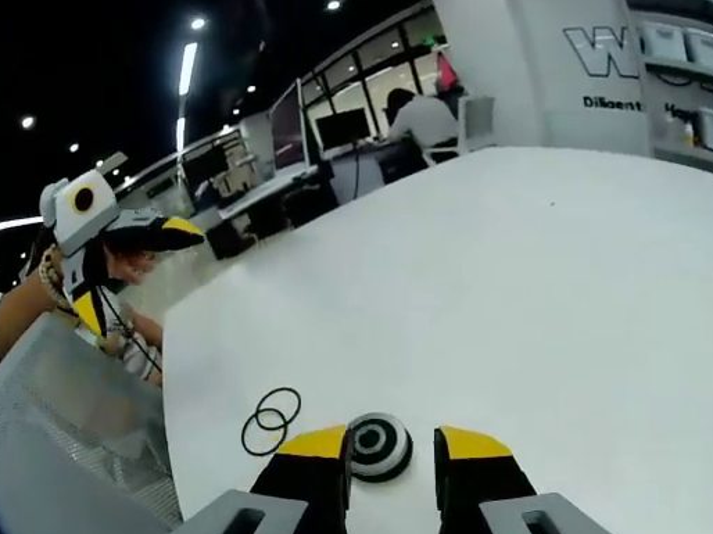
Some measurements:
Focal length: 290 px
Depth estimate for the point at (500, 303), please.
23.9 cm, roughly.
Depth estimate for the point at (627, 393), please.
11.3 cm, roughly.
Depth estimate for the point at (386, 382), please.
20.6 cm, roughly.
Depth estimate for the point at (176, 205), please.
447.5 cm, roughly.
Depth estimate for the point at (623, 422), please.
9.9 cm, roughly.
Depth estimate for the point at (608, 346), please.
15.0 cm, roughly.
